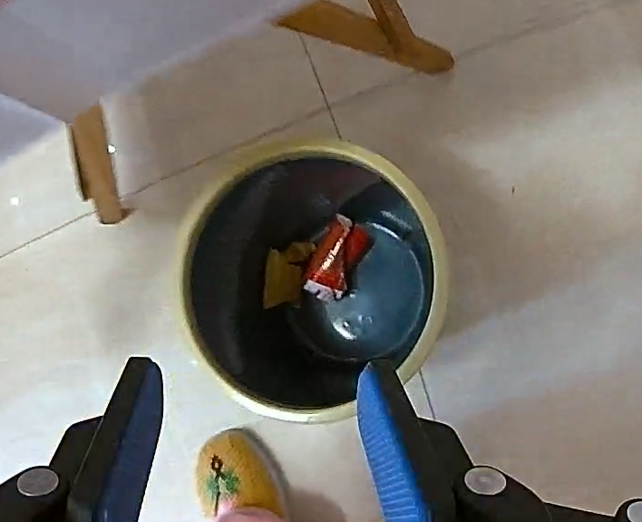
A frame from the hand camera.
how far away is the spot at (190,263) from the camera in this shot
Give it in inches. Roughly 18.6 in.
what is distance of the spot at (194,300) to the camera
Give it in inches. Looks like 19.1 in.
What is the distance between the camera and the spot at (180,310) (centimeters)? Maybe 46.2 cm.
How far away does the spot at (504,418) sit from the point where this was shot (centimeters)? I'd say 65.5 cm.
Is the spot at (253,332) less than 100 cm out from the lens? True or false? true
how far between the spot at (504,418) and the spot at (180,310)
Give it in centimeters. ~43.0 cm
